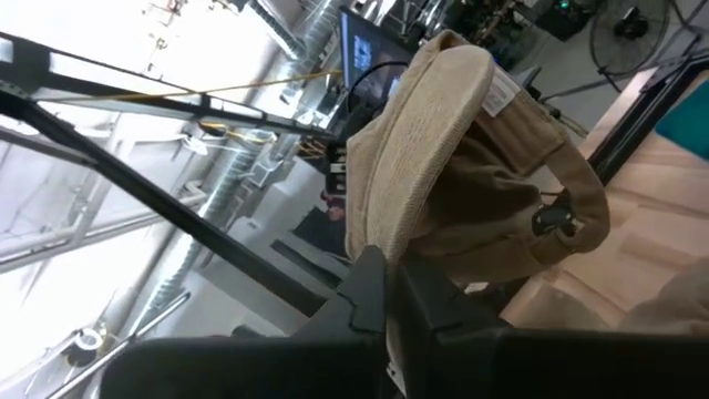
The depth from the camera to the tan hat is 5.4 inches.
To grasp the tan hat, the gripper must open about 3.3 inches.
